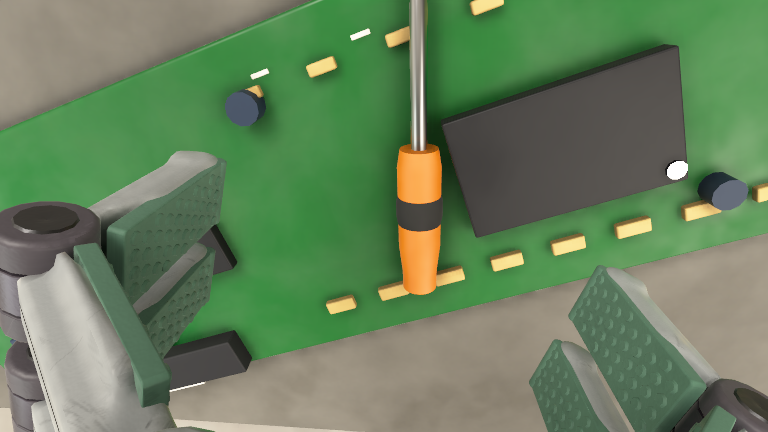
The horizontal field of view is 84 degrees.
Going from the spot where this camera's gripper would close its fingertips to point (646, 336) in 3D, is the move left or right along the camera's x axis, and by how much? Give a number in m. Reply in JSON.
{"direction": "right", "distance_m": 0.059}

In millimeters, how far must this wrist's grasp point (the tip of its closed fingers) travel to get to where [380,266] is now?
79

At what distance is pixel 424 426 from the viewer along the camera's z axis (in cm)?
27.2

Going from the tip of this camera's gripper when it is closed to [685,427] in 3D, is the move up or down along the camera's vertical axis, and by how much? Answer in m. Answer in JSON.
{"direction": "down", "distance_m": 0.024}

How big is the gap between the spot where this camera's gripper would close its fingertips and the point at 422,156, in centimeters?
5.9

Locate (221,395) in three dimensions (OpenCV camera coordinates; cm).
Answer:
(-10.3, 11.4, 27.0)

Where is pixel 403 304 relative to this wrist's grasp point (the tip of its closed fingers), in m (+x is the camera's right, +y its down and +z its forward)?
(0.007, 0.026, 0.088)

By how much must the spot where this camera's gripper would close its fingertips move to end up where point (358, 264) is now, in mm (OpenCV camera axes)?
(-16, 4, 79)

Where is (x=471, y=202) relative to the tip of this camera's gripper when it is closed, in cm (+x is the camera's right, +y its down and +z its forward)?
(3.5, -2.7, 5.1)

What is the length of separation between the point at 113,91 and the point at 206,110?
4.0cm

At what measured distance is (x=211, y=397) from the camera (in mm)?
271

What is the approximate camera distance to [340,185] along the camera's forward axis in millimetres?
196

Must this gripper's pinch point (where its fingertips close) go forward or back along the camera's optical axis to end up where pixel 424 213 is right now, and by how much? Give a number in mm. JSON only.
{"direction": "forward", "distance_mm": 45}

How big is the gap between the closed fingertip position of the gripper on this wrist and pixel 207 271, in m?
0.057

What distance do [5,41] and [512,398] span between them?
0.315 meters

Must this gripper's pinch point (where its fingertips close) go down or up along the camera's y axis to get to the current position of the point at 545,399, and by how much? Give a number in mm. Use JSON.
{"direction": "down", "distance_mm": 37}

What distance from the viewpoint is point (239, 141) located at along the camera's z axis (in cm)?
19.0

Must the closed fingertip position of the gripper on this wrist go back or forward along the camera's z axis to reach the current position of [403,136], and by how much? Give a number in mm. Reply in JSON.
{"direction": "forward", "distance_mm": 50}

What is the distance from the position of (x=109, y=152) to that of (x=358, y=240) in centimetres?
12.2

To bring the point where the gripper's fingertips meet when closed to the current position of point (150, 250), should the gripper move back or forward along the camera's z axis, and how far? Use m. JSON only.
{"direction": "back", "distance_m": 0.046}
